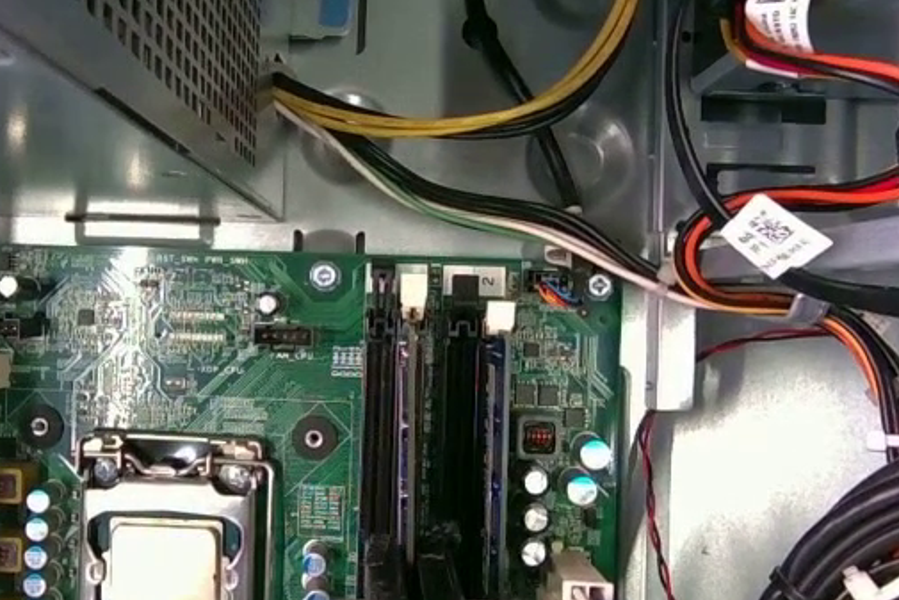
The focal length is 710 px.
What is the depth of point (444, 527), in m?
0.173
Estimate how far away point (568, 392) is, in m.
0.185
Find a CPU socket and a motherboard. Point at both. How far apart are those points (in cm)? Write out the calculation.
CPU socket: at (177, 511), depth ~ 18.6 cm
Motherboard: at (80, 454), depth ~ 18.7 cm
Offset across the image ~ 3.0 cm
Depth offset = 18.7 - 18.6 = 0.1 cm
Distance = sqrt(offset across the image**2 + depth offset**2) = sqrt(3.0**2 + 0.1**2) = 3.0 cm
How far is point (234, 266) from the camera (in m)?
0.191
